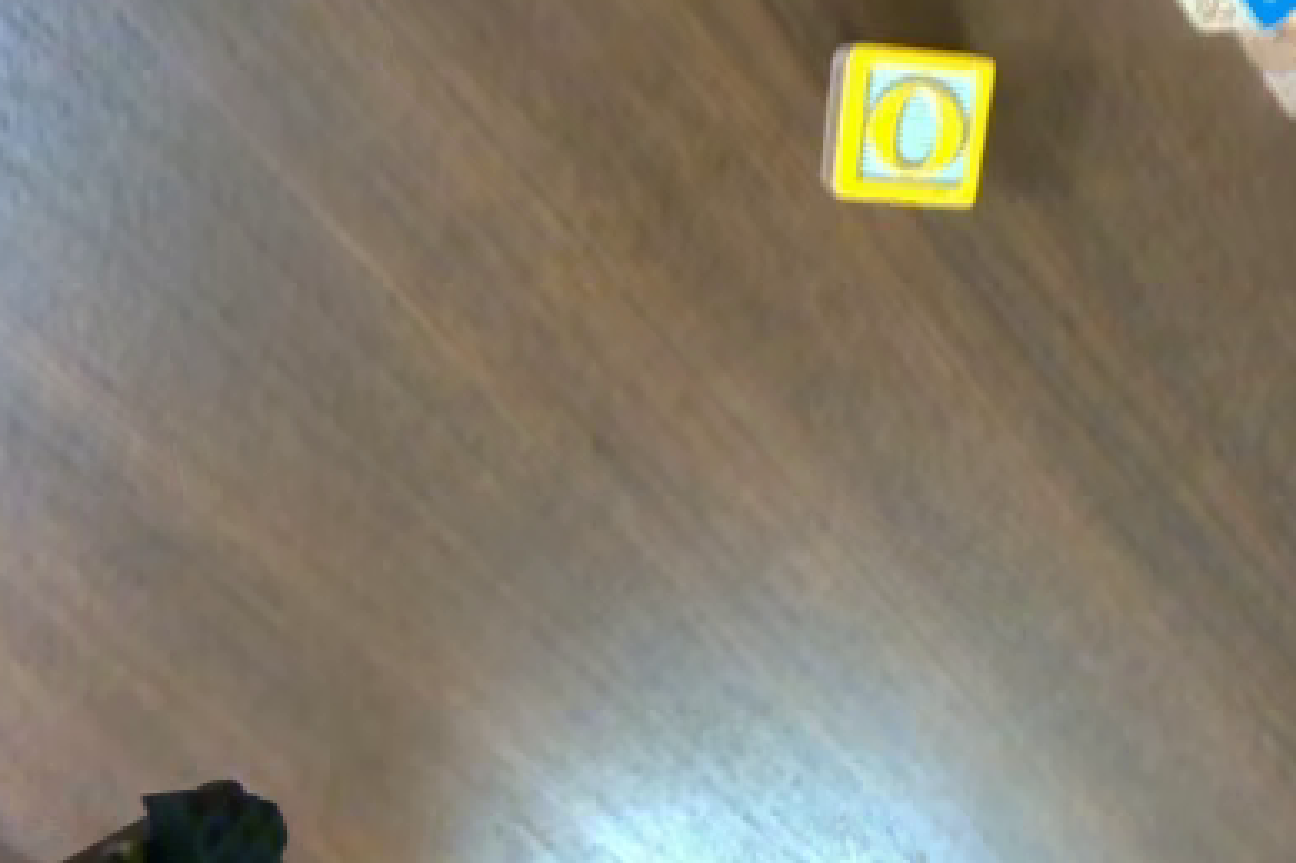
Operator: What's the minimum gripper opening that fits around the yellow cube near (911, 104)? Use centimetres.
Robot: Roughly 3.2 centimetres.
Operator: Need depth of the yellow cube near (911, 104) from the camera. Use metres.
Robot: About 0.219 metres.
